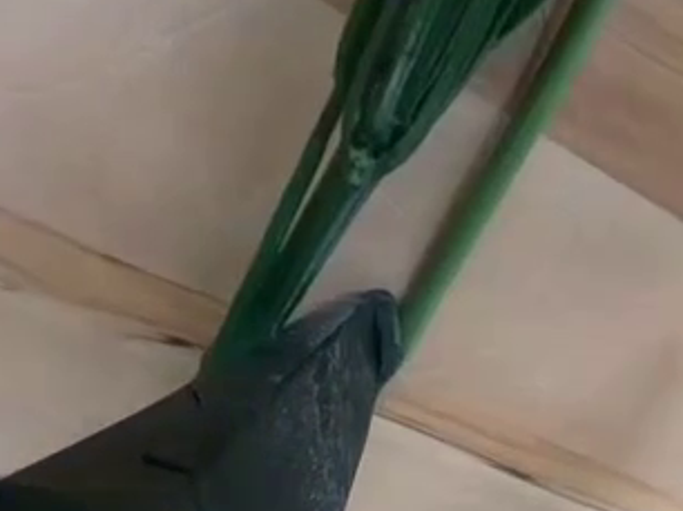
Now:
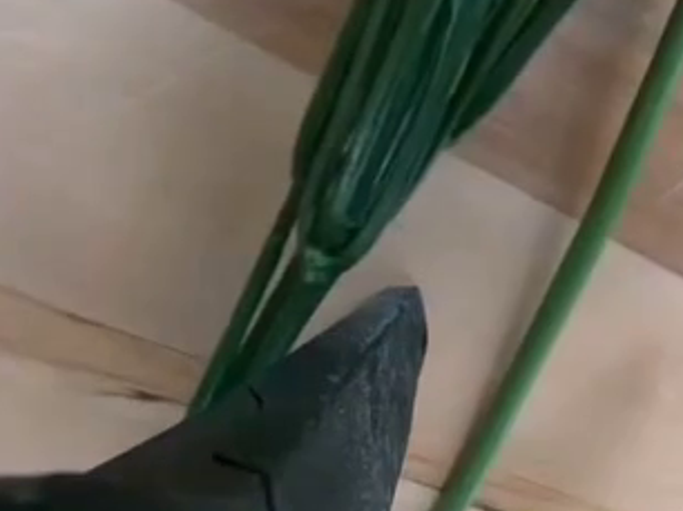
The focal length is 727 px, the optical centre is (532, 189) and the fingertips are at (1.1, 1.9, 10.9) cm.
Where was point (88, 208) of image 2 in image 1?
[123, 147]
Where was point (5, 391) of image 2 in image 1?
[36, 332]
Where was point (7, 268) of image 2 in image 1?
[40, 207]
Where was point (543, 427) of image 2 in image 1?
[571, 390]
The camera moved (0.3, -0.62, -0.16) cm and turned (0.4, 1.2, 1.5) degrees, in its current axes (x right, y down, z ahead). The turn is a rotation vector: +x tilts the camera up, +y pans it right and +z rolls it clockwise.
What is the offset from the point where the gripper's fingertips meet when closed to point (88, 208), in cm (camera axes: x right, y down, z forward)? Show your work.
In image 1: (123, 147)
Lens distortion: small
Without the rotation = (123, 147) rotated by (-0.4, -1.2, -1.5) degrees = (102, 163)
Disparity in y = 163 - 208 = -45 px
Pixels from centre = 163 - 189 = -26 px
Depth = (focal length * move down - pixels from centre * move ahead) / disparity = (727 * (-0.62) - (-26) * (-0.16)) / (-45) = (-450.74 - 4.16) / (-45) = -454.9 / (-45) = 10.1 cm
Right of the camera = (x - centre x) * depth / focal length = (88 - 532) * 10.1 / 727 = -6.2 cm
Down from the camera = (y - centre y) * depth / focal length = (208 - 189) * 10.1 / 727 = 0.3 cm
From the fingertips = (right, down, depth) - fingertips = (-6.2, 0.3, 10.1) - (1.1, 1.9, 10.9) = (-7.3, -1.6, -0.8) cm
Would closing now pinch that exact spot? no
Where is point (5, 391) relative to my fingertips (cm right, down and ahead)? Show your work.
In image 1: (36, 332)
Lens distortion: small
Without the rotation = (36, 332) rotated by (-0.4, -1.2, -1.5) degrees = (17, 353)
Disparity in y = 353 - 391 = -38 px
Pixels from centre = 353 - 189 = 164 px
Depth = (focal length * move down - pixels from centre * move ahead) / disparity = (727 * (-0.62) - 164 * (-0.16)) / (-38) = (-450.74 - (-26.24)) / (-38) = -424.5 / (-38) = 11.2 cm
Right of the camera = (x - centre x) * depth / focal length = (5 - 532) * 11.2 / 727 = -8.1 cm
Down from the camera = (y - centre y) * depth / focal length = (391 - 189) * 11.2 / 727 = 3.1 cm
From the fingertips = (right, down, depth) - fingertips = (-8.1, 3.1, 11.2) - (1.1, 1.9, 10.9) = (-9.2, 1.2, 0.3) cm
Would closing now pinch that exact spot? no
